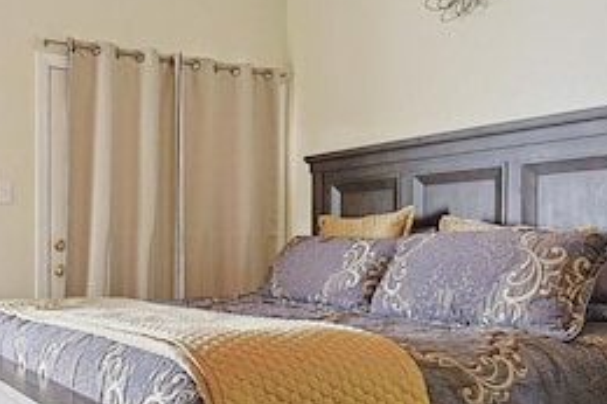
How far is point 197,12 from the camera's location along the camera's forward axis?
4239mm

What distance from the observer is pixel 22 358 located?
236 centimetres

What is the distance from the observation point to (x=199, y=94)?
411cm

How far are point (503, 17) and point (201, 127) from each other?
61.7 inches

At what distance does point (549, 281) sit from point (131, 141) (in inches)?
85.0

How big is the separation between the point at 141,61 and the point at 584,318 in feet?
8.03

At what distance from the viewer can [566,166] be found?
3153 millimetres

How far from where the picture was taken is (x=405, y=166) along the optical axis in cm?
379

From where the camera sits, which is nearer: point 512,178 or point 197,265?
point 512,178

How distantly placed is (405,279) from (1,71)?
2161 millimetres

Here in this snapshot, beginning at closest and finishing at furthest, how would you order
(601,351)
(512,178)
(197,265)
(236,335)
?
(236,335) → (601,351) → (512,178) → (197,265)

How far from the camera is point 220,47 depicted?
4331 millimetres

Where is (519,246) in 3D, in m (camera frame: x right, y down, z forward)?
(0.69, 0.16, 2.70)

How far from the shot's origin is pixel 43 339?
2.28m

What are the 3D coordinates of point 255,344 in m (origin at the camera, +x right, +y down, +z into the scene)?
(-0.12, 0.34, 1.76)

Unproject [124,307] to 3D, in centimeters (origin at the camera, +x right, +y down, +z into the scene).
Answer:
(-70, 41, 280)

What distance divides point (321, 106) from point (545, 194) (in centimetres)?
153

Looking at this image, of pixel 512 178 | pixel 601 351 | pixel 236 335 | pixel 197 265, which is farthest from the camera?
pixel 197 265

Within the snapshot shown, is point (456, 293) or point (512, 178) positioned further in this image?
point (512, 178)

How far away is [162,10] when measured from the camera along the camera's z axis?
409 centimetres

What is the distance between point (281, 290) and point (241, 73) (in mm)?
1450

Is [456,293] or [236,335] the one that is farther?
[456,293]

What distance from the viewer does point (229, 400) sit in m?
1.58
